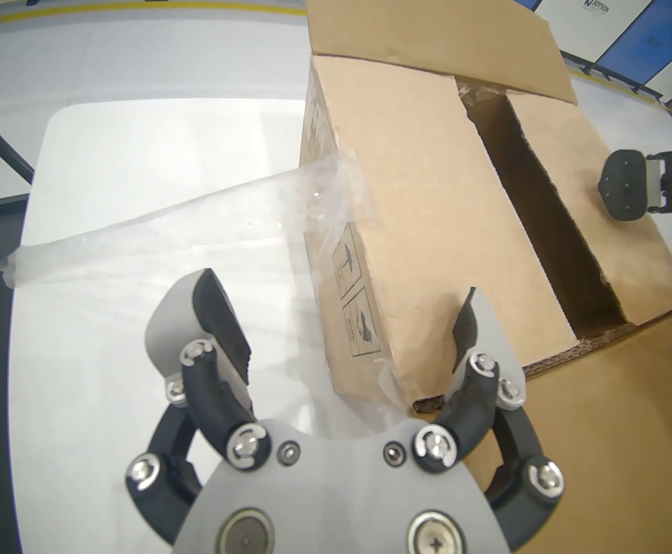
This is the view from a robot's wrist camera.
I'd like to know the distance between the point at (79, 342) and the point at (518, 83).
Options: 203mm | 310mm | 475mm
475mm
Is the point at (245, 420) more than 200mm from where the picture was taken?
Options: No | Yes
No
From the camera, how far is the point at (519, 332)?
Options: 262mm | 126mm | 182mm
126mm
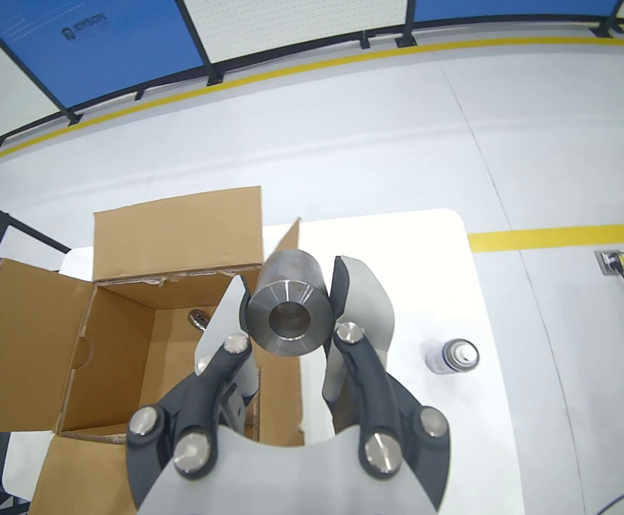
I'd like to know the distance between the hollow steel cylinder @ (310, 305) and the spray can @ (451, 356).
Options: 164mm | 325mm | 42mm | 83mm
325mm
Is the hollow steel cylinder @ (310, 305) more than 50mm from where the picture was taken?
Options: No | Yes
Yes
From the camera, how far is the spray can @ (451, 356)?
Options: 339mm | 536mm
339mm
